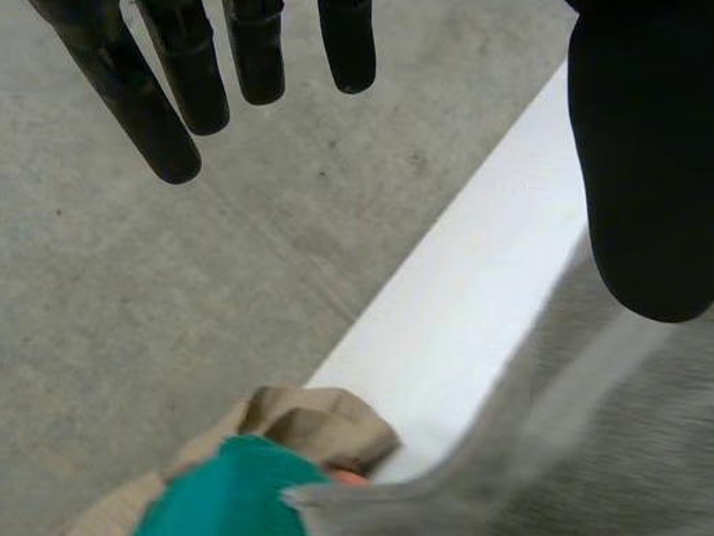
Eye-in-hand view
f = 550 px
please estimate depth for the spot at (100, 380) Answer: About 55.1 centimeters.
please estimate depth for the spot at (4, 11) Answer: About 52.4 centimeters.
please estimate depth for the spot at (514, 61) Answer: About 79.8 centimeters.
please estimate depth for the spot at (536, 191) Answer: About 56.1 centimeters.
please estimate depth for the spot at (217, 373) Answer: About 60.3 centimeters.
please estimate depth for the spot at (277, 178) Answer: About 63.8 centimeters.
